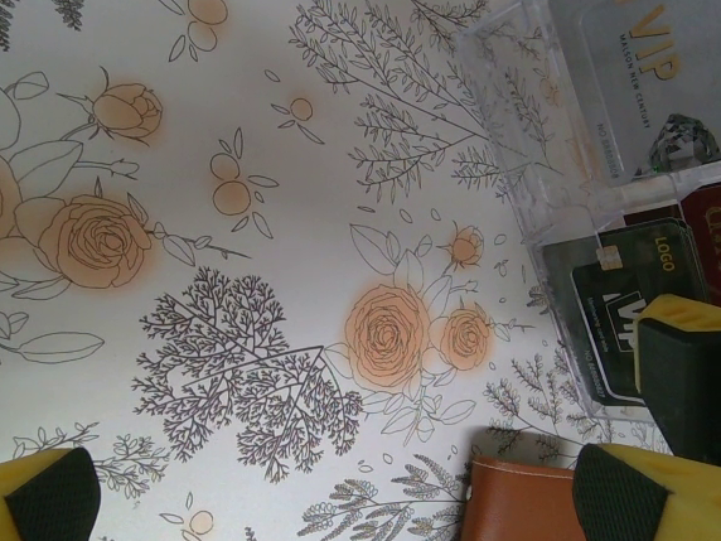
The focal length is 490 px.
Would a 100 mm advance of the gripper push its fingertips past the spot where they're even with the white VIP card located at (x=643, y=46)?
no
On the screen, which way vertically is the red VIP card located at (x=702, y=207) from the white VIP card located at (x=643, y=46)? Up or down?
down
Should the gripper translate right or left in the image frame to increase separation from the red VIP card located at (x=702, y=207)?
left
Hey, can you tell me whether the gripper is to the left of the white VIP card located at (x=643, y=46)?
yes
